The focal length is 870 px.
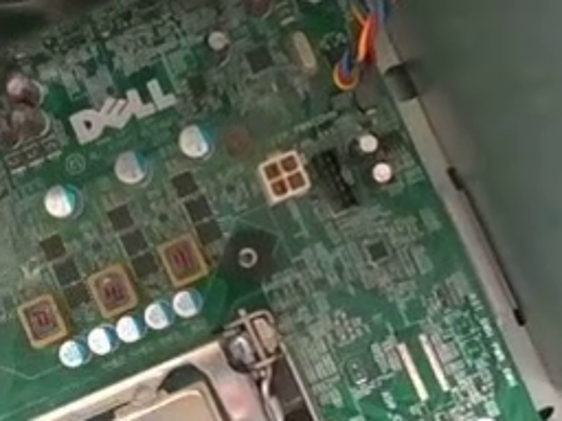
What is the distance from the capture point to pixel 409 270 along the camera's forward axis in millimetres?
220

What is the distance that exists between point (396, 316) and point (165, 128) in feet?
0.244

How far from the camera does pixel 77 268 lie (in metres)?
0.213

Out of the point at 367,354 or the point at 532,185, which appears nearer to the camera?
the point at 532,185

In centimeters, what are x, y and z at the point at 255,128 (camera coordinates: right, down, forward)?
(-0.7, -2.1, 21.9)

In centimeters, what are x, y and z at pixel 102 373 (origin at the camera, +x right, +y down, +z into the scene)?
(-4.4, 4.0, 21.2)

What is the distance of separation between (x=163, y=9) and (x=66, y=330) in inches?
3.30

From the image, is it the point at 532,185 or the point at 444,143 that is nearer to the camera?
the point at 532,185

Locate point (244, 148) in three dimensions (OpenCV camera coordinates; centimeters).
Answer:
(-0.9, -1.6, 21.7)

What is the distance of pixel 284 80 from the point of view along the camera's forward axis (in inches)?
8.68

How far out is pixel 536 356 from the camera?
23.0cm

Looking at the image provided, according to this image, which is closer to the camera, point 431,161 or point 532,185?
point 532,185

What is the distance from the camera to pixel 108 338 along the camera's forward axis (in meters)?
0.206

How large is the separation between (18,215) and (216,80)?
60 mm

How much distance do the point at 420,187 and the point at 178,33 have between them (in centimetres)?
7.2

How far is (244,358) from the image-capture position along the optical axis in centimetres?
21.2

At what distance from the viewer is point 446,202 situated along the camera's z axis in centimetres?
22.8

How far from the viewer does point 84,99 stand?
217mm

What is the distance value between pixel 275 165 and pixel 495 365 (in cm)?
7.4

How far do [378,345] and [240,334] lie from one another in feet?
0.114

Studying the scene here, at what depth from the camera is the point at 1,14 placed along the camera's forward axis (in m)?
0.163
